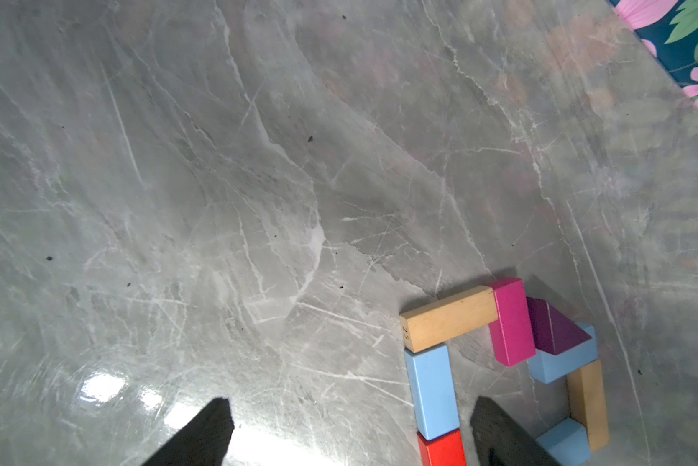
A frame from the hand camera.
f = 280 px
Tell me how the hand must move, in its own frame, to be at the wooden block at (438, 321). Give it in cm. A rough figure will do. In the gripper frame, the offset from the fingertips to the wooden block at (438, 321) is 6 centimeters right, 5 centimeters down and 10 centimeters forward.
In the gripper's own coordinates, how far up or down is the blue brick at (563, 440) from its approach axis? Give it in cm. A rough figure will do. The up/down move of the end effector in its own frame that lines it up with the blue brick at (563, 440) is 16 centimeters down.
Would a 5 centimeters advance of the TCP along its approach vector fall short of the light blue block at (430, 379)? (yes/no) yes
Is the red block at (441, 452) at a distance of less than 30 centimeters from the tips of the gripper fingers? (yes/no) yes
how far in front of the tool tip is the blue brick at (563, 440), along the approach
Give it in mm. Around 84 millimeters to go.
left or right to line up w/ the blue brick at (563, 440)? From what I can see, right.
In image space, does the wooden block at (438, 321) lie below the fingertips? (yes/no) No.
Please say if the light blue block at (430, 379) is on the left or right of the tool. From what I can see, right.
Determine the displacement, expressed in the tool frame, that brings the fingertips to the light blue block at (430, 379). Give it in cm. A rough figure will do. Go 5 centimeters right, 8 centimeters down and 8 centimeters forward.
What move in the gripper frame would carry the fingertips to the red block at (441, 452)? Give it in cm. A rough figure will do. In the gripper's frame, the offset from the fingertips to the red block at (441, 452) is 6 centimeters right, 13 centimeters down and 6 centimeters forward.
